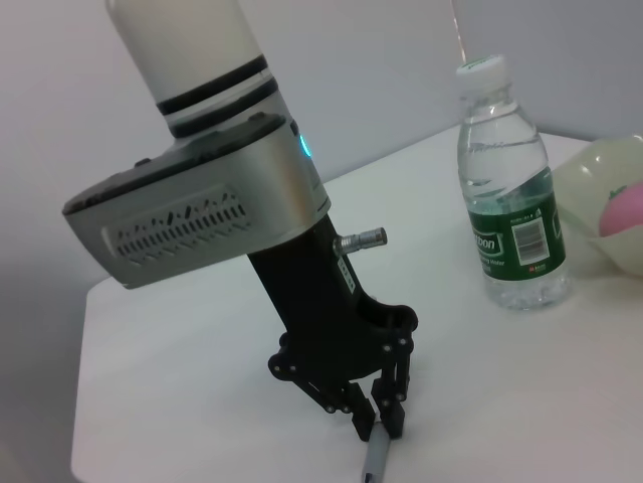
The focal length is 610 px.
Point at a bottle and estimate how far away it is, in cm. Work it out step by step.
Pixel: (505, 173)
Opposite edges: (478, 61), (536, 307)
Size in the image = sqrt((536 - 478)^2 + (307 - 61)^2) = 253 px
Physical size ≈ 17.7 cm
Distance from the camera = focal length * physical size / size in the image = 610 * 17.7 / 253 = 42.7 cm
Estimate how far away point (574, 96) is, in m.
0.700
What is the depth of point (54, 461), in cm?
87.6
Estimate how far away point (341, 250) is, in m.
0.310
